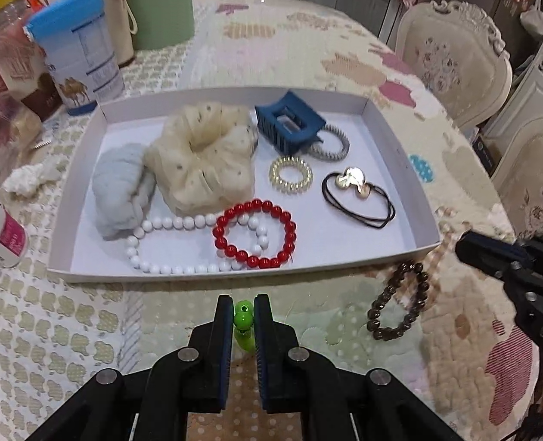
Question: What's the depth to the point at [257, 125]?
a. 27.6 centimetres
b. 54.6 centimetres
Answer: a

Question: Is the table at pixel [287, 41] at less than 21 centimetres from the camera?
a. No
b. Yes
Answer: a

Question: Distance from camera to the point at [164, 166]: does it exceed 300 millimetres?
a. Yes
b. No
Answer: b

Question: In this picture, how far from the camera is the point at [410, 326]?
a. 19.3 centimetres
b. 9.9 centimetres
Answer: a

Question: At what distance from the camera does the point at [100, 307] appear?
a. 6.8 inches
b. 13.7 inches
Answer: a

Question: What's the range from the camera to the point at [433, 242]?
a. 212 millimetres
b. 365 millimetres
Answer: a

